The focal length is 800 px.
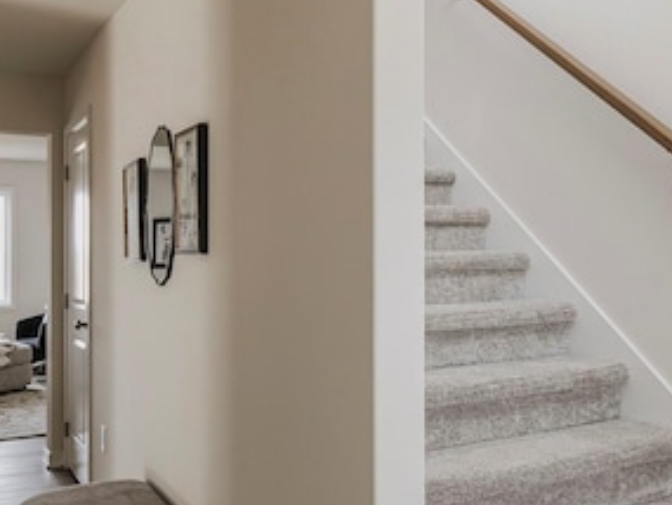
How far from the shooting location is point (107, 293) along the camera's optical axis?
13.2ft

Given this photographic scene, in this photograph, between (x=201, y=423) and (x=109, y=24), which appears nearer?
(x=201, y=423)

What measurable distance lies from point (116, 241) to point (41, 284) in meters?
7.29

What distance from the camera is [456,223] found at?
3.15 meters

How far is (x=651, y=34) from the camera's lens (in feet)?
8.07

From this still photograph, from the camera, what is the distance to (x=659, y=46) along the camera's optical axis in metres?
2.43

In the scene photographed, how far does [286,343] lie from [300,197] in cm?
38

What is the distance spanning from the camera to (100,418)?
419 centimetres

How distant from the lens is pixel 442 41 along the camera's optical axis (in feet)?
11.6

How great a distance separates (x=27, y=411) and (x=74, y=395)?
245 cm

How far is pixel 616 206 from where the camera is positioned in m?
2.57

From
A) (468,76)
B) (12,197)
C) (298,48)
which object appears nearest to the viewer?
(298,48)

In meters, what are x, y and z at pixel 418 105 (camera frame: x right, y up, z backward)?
(0.18, 0.32, -1.72)

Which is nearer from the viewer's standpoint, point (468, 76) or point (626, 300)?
point (626, 300)

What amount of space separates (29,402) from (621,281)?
6.53m

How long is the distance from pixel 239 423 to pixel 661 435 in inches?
49.6

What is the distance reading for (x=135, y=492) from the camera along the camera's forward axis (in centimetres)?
304

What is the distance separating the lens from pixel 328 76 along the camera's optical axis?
73.1 inches

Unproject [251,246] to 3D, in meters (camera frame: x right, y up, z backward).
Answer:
(-0.23, 0.01, -2.29)

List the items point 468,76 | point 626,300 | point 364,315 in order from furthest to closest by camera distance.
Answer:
point 468,76, point 626,300, point 364,315

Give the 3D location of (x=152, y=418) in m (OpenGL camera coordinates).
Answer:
(-0.71, -0.66, -3.24)

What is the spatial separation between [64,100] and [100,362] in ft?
6.33

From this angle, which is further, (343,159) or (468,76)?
(468,76)
